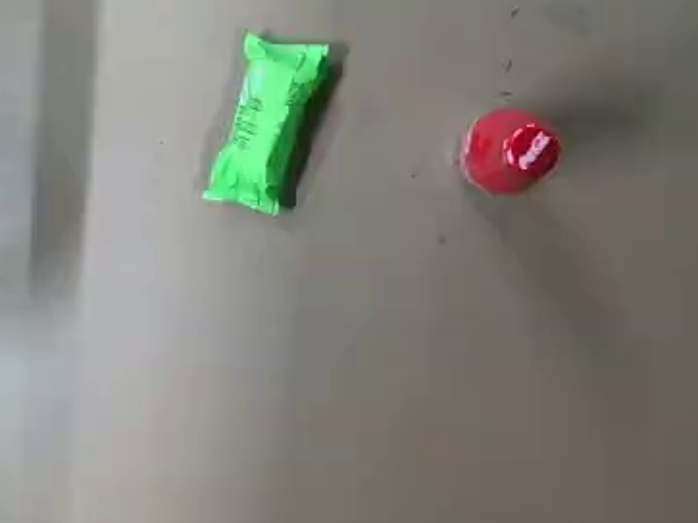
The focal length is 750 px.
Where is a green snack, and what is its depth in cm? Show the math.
Pixel: (249, 177)
Opposite edges: (246, 205), (287, 45)
Apparent span = √((287 - 246)² + (205 - 45)²) = 165 px
Physical span ≈ 11.7 cm
Distance from the camera = focal length × physical span / apparent span = 750 × 11.7 / 165 = 53.2 cm
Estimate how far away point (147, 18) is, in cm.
54.0
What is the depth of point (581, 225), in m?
0.564
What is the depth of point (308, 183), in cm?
56.3
